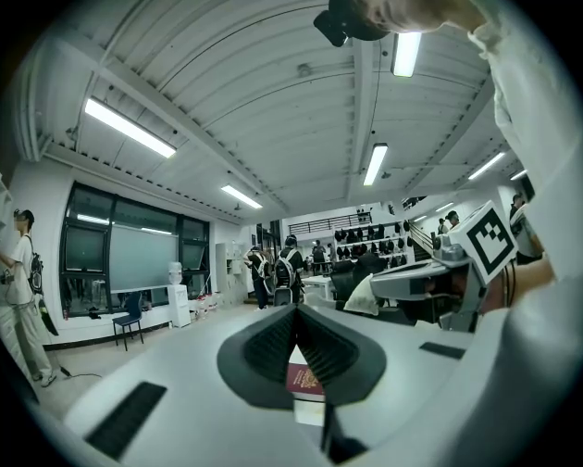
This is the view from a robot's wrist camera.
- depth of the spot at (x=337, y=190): 351.5 cm
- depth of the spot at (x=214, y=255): 366.3 cm
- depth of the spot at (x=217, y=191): 290.8 cm
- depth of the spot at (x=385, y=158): 223.4 cm
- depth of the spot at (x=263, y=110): 128.7 cm
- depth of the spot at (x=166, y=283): 241.5 cm
